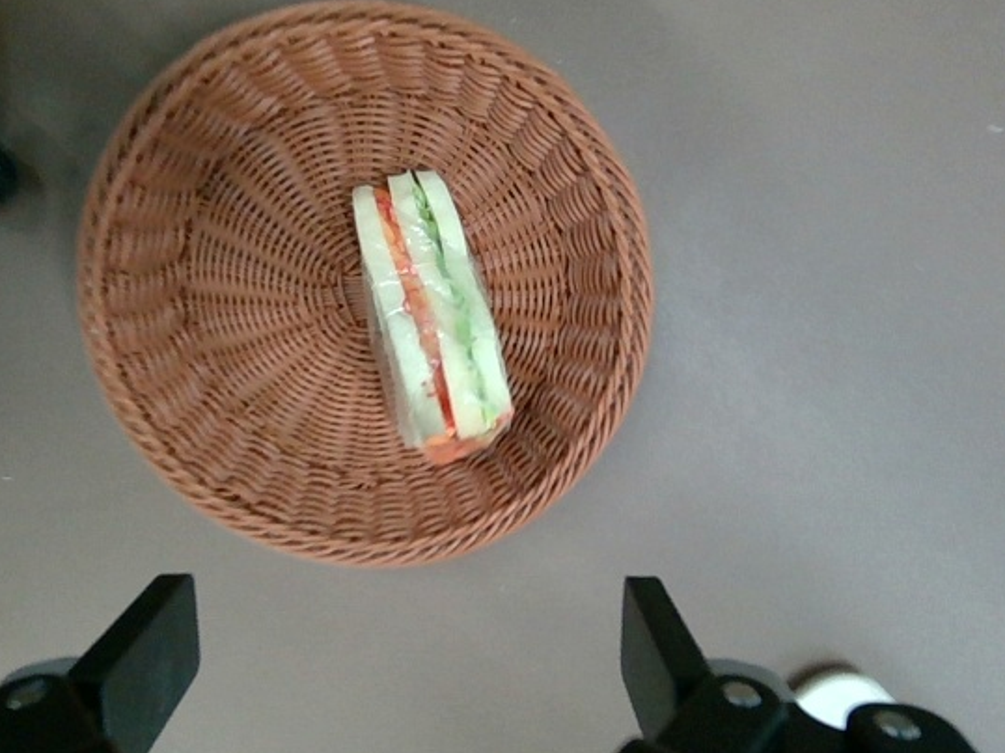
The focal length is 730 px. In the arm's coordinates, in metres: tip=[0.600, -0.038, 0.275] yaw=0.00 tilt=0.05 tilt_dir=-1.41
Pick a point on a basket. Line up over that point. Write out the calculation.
Basket: at (222, 299)
Where the gripper would land: (435, 403)
Gap right in the image ≈ -0.123 m
Gap up in the image ≈ 0.031 m
Image right, in the arm's axes = (cos(yaw), sin(yaw)) = (cos(0.00), sin(0.00)) = (1.000, 0.000)
Image up, in the arm's axes = (-sin(yaw), cos(yaw)) = (0.000, 1.000)
Move = gap right × image right + gap up × image up = -0.123 × (1.000, 0.000) + 0.031 × (0.000, 1.000) = (-0.123, 0.031) m
Goal = tip + move = (0.600, -0.038) + (-0.123, 0.031) = (0.477, -0.007) m
Length of the move = √((-0.123)² + 0.031²) = 0.127 m
Lined up to begin with (within 0.02 m)? 0.127 ≥ 0.02, so no
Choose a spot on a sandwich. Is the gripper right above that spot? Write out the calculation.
Sandwich: at (437, 334)
Where the gripper would land: (435, 403)
Gap right in the image ≈ 0.001 m
Gap up in the image ≈ 0.025 m
Image right, in the arm's axes = (cos(yaw), sin(yaw)) = (cos(0.00), sin(0.00)) = (1.000, 0.000)
Image up, in the arm's axes = (-sin(yaw), cos(yaw)) = (0.000, 1.000)
Move = gap right × image right + gap up × image up = 0.001 × (1.000, 0.000) + 0.025 × (0.000, 1.000) = (0.001, 0.025) m
Goal = tip + move = (0.600, -0.038) + (0.001, 0.025) = (0.601, -0.013) m
Length of the move = √(0.001² + 0.025²) = 0.025 m
Lined up (within 0.02 m)? 0.025 ≥ 0.02, so no
